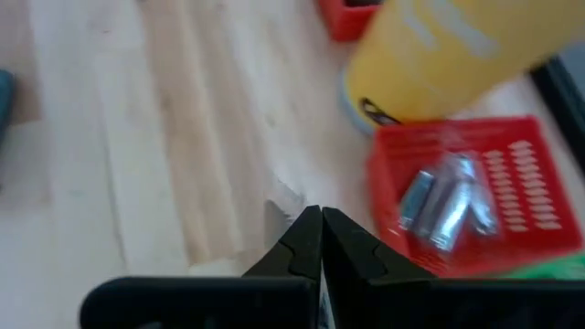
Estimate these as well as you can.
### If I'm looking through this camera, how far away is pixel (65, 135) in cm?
24 cm.

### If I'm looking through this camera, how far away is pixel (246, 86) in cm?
28 cm.

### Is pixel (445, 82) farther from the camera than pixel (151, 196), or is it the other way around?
Pixel (151, 196).

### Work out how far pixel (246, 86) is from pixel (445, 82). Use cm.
17 cm.

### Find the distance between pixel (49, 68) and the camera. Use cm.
25 cm.

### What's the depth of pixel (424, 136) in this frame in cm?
25 cm.

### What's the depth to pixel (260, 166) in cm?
26 cm.

